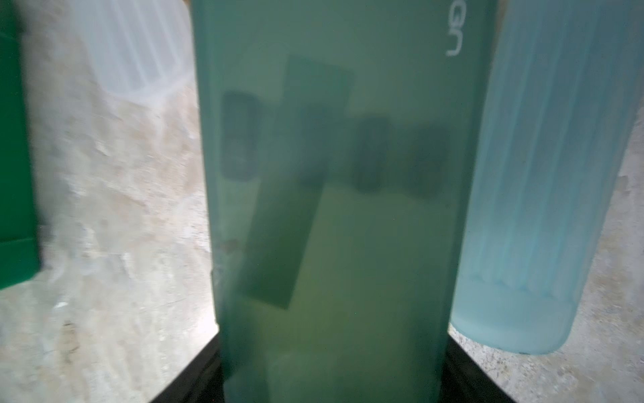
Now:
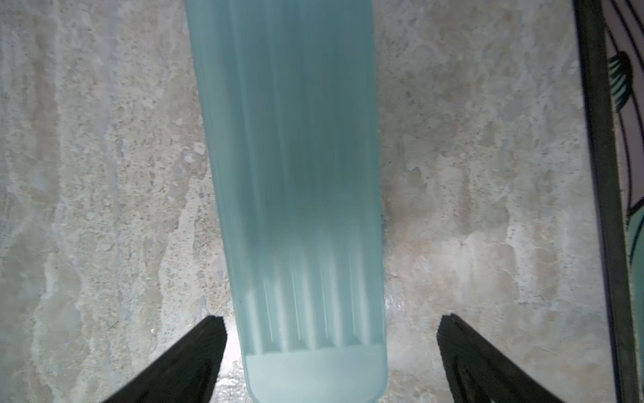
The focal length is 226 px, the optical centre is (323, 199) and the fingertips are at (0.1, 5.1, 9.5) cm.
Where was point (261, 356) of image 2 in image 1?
[469, 280]
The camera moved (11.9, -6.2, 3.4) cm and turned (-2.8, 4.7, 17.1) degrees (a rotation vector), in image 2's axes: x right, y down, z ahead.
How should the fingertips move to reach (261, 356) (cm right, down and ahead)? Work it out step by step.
Same point in image 1: (469, 280)
Lens distortion: small
Corrected for the turn = (469, 280) rotated by (2.8, -4.7, -17.1) degrees = (457, 223)
Parallax in x = 457 - 261 = 196 px
Pixels from centre = 457 - 323 = 134 px
Depth = (focal length * move right - pixels from centre * move ahead) / parallax = (226 * 11.9 - 134 * 3.4) / 196 = (2689.4 - 455.6) / 196 = 2233.8 / 196 = 11.4 cm
Right of the camera: about -3.2 cm
Down from the camera: about 7.4 cm
From the fingertips = (right, down, depth) - fingertips = (-3.2, 7.4, 11.4) - (0.1, 5.1, 9.5) = (-3.3, 2.3, 1.9) cm
Is that point where the fingertips would close? no
